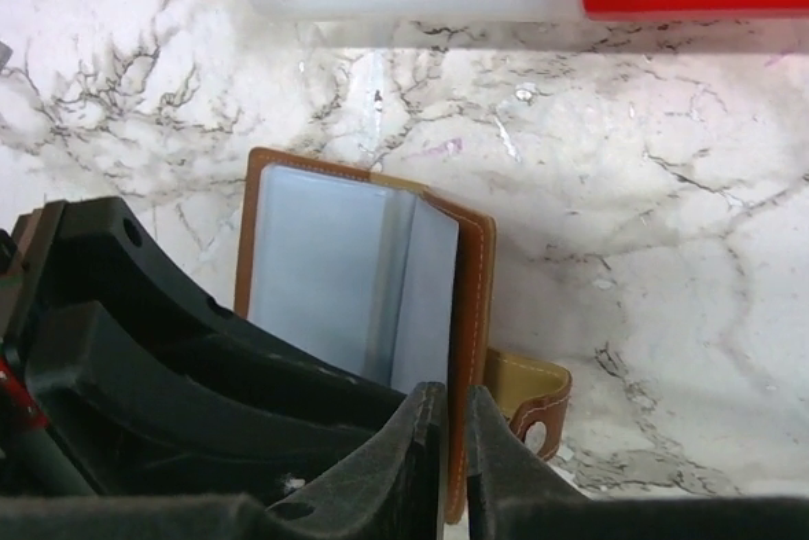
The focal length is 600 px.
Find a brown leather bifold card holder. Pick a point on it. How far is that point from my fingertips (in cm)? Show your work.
Where the fingertips would meet: at (455, 398), depth ≈ 14.9 cm
Brown leather bifold card holder: at (295, 184), depth ≈ 23.9 cm
Forward = object depth - fingertip depth = 23.9 - 14.9 = 9.0 cm
Right of the fingertips ≈ -6.7 cm
Down from the fingertips ≈ -7.4 cm
Distance = sqrt(forward^2 + right^2 + down^2) = sqrt(9.0^2 + (-6.7)^2 + (-7.4)^2) = 13.4 cm
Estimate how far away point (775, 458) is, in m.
0.20
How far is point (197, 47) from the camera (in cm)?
26.6
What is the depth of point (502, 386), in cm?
20.1
